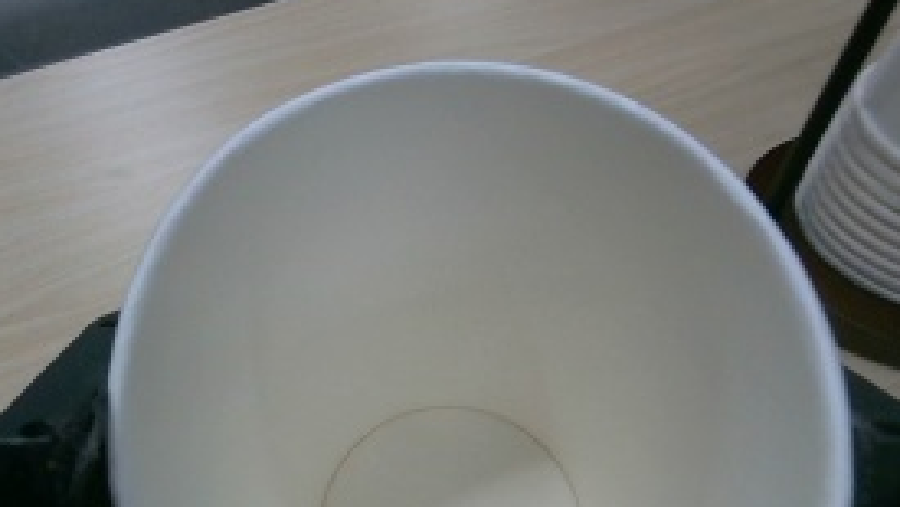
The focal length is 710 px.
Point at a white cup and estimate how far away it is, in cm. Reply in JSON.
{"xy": [479, 417], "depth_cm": 14.3}
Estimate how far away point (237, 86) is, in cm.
33.4
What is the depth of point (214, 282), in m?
0.085
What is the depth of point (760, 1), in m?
0.357
